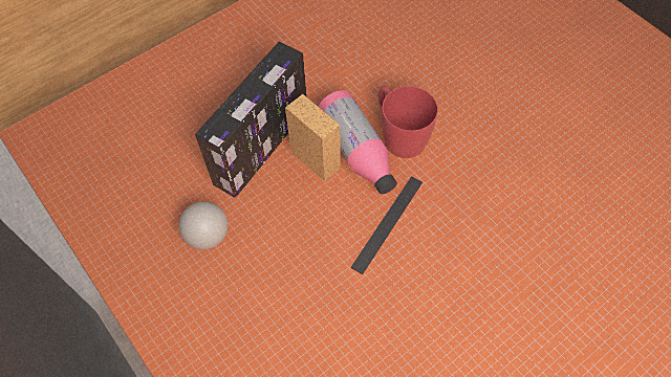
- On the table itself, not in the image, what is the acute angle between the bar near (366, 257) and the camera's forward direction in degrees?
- About 34°
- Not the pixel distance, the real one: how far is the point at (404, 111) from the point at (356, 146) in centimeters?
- About 11 centimetres
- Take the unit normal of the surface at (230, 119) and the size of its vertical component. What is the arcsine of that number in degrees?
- About 90°
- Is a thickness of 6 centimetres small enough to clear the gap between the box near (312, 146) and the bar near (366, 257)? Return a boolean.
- True
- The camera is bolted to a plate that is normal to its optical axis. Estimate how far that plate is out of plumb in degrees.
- About 61°
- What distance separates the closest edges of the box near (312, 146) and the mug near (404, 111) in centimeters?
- About 7 centimetres
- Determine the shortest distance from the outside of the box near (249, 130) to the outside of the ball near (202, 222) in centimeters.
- About 4 centimetres
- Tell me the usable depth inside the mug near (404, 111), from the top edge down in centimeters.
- About 8 centimetres
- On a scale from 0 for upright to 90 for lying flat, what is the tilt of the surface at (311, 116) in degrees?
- About 90°
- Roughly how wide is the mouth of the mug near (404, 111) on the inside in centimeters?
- About 8 centimetres
